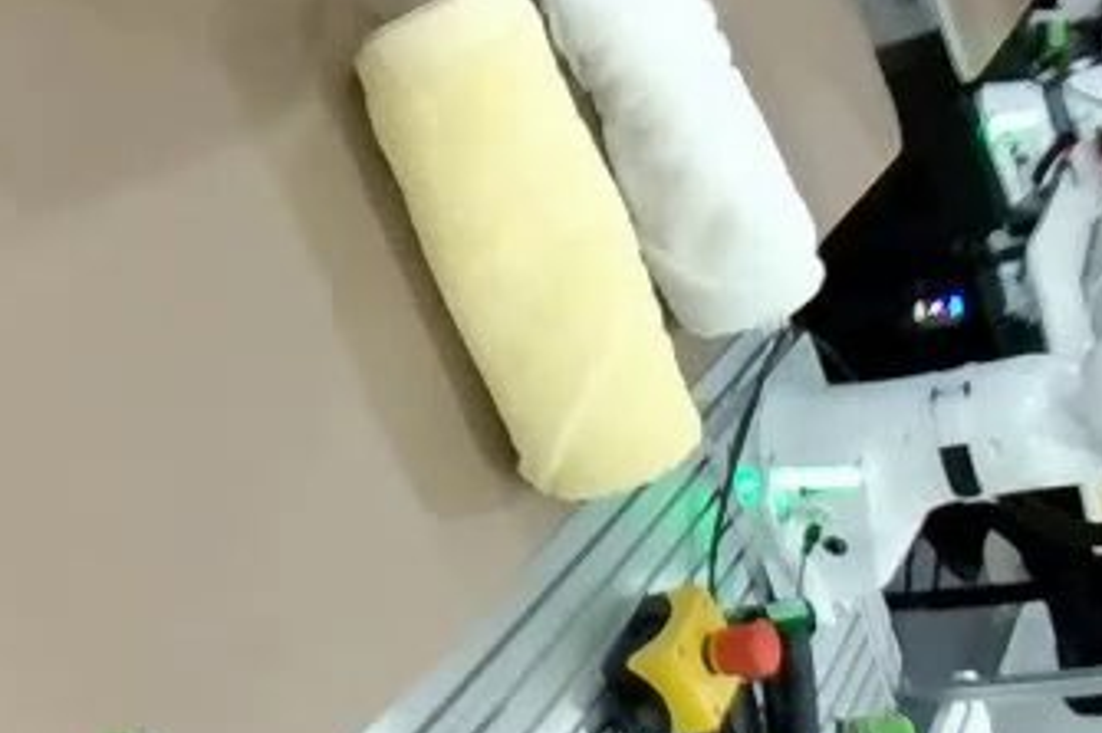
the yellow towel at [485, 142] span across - 3.1 inches
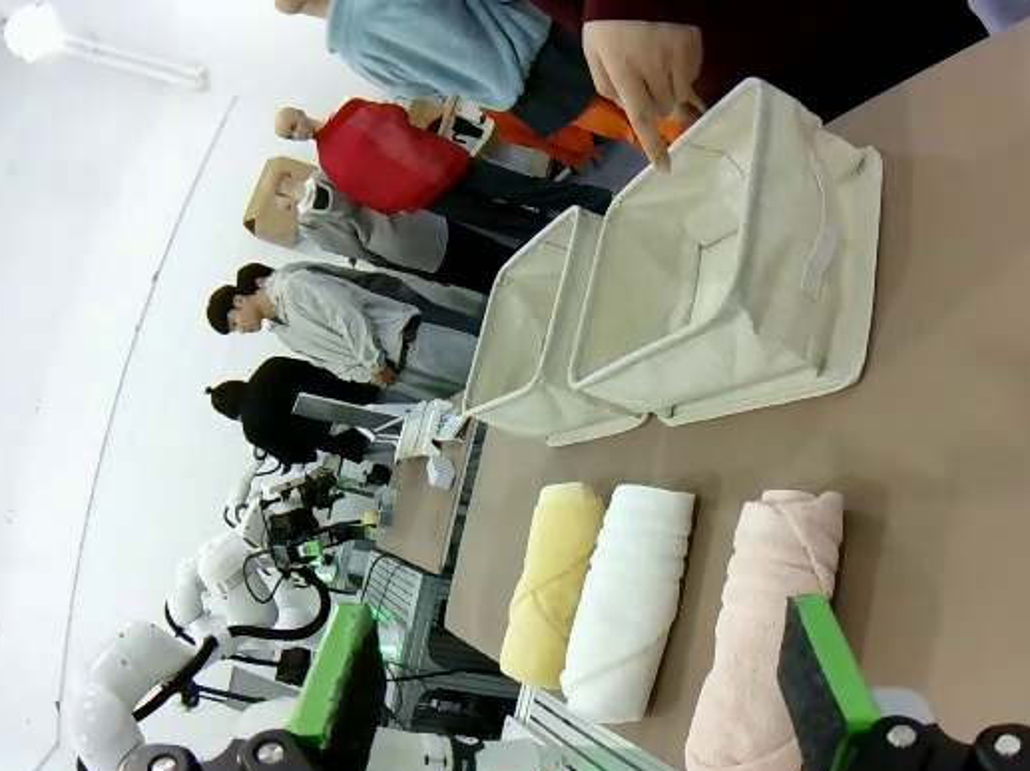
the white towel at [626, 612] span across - 3.3 inches
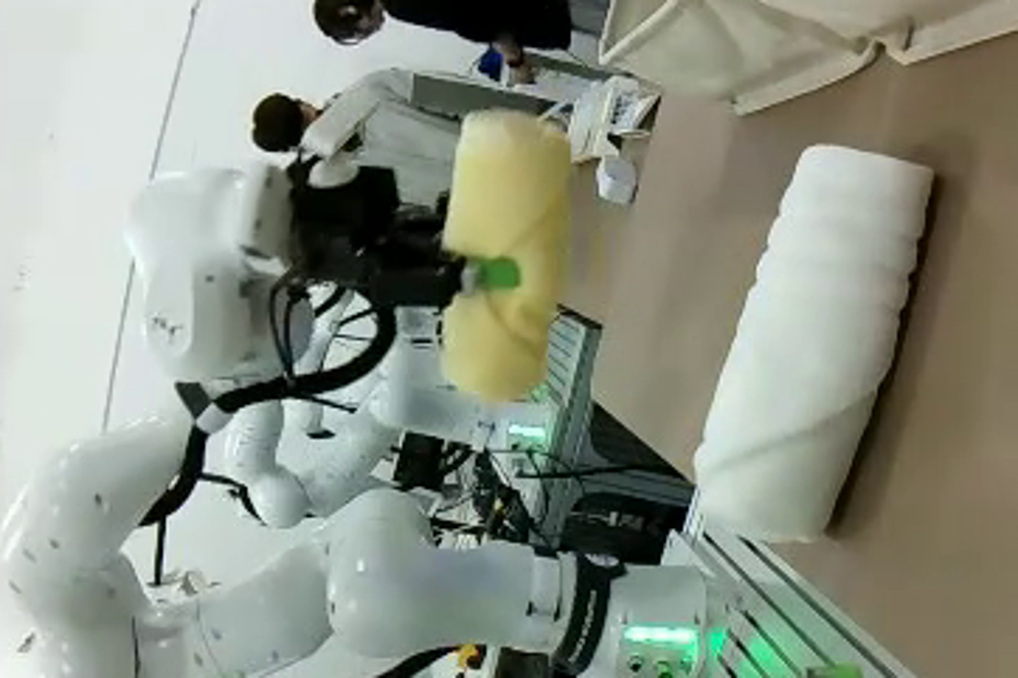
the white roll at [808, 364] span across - 3.3 inches
